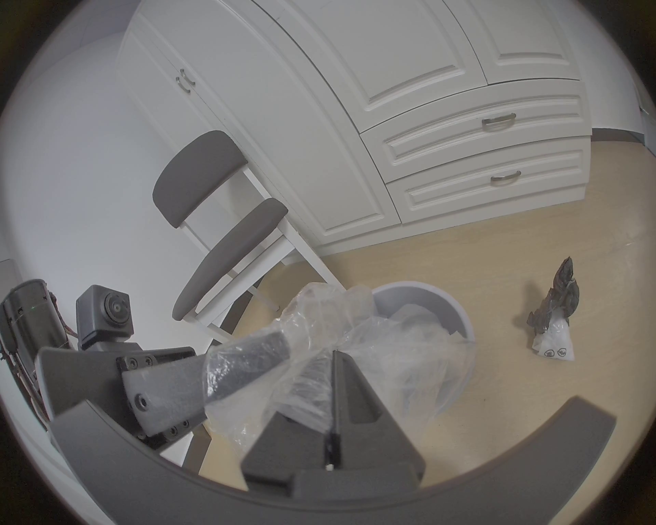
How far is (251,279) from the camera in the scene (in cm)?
37.8

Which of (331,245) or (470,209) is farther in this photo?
(331,245)

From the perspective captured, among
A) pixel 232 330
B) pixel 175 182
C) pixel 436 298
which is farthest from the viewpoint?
pixel 232 330

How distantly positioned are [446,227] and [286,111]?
2.298 feet

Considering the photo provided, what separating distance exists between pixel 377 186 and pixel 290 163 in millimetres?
324

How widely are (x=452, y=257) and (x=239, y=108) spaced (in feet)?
2.948

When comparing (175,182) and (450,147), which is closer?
(450,147)

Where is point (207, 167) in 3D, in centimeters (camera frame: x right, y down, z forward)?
(-42.8, -34.0, 51.0)

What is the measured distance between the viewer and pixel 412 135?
407mm

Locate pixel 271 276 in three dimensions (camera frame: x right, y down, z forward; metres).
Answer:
(-0.384, 0.092, 1.182)

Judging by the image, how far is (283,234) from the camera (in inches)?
14.62

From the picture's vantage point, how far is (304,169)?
0.598m

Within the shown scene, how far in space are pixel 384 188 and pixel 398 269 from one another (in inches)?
11.57

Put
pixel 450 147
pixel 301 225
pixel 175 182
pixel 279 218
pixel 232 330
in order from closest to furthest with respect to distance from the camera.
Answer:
pixel 279 218 → pixel 450 147 → pixel 175 182 → pixel 301 225 → pixel 232 330

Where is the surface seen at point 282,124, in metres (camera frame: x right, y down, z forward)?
(-0.149, -0.456, 0.483)

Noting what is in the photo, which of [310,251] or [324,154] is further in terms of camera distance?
[324,154]

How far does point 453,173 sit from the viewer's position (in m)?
0.444

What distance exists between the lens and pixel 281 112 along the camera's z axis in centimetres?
45.2

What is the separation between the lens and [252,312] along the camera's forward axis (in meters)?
1.018

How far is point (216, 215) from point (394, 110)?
98.4 cm

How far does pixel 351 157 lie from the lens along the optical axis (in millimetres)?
521

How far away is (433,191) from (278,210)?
502 mm

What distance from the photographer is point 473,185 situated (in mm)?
445
